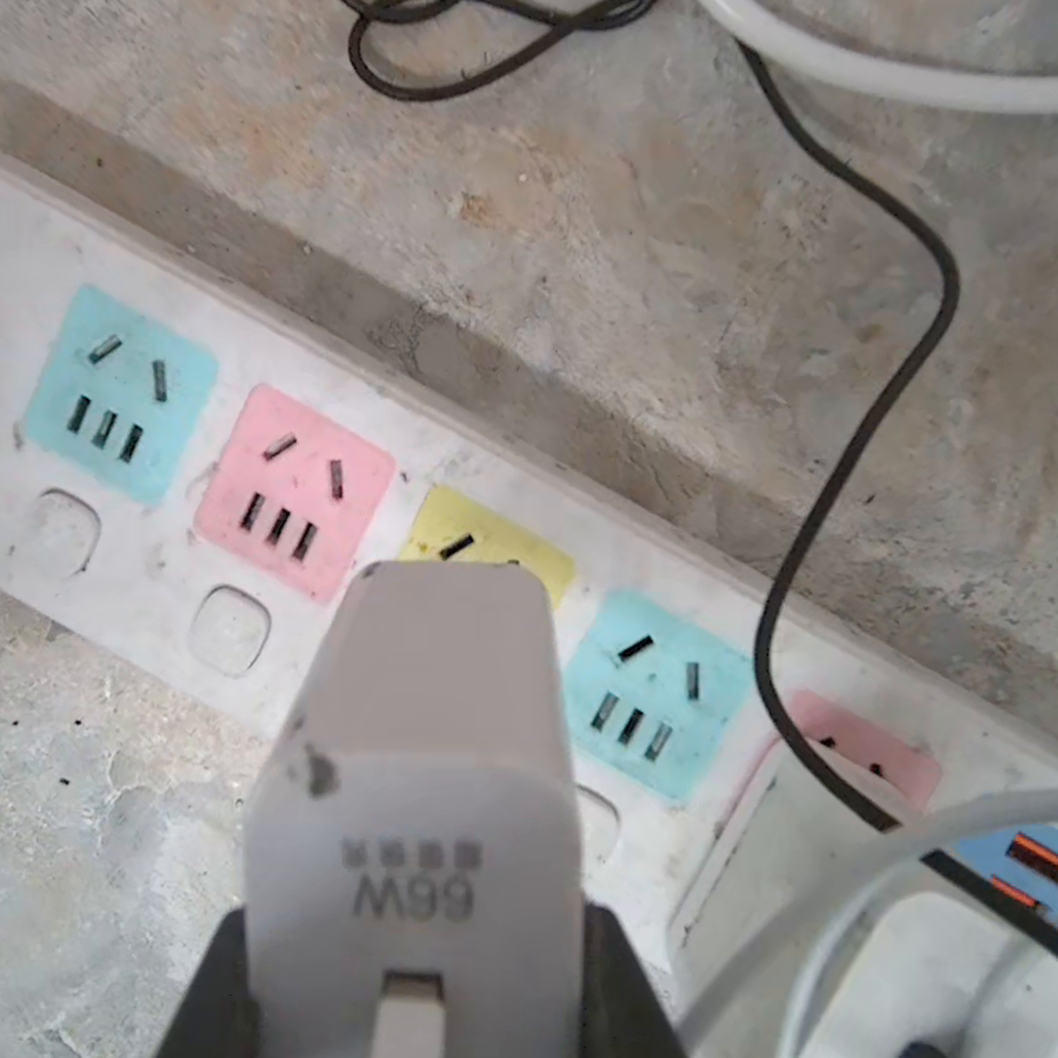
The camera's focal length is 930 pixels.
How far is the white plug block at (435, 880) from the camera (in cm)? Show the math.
Real size ≈ 2.8 cm
Edge pixels: (244, 880), (580, 880)
Size in pixels = 580 − 244 = 336 px
Distance = focal length × real size ÷ size in pixels = 930 × 2.8 ÷ 336 = 7.8 cm
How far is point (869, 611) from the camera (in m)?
0.217
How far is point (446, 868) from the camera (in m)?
0.075
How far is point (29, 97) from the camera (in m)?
0.224
